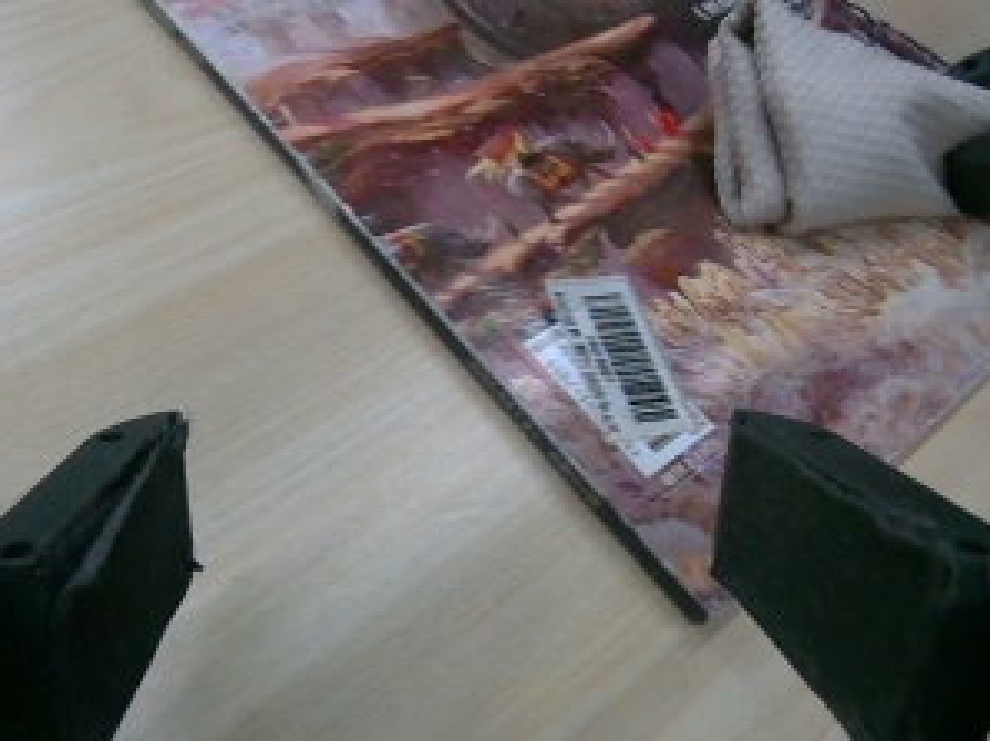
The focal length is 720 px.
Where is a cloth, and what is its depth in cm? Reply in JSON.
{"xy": [842, 121], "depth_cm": 15.4}
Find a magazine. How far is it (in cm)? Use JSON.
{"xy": [490, 124], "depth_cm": 18.1}
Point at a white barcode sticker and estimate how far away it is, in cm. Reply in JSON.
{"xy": [639, 407], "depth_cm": 14.0}
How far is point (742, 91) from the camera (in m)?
0.165
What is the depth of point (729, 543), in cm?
8.9
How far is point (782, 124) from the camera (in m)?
0.158
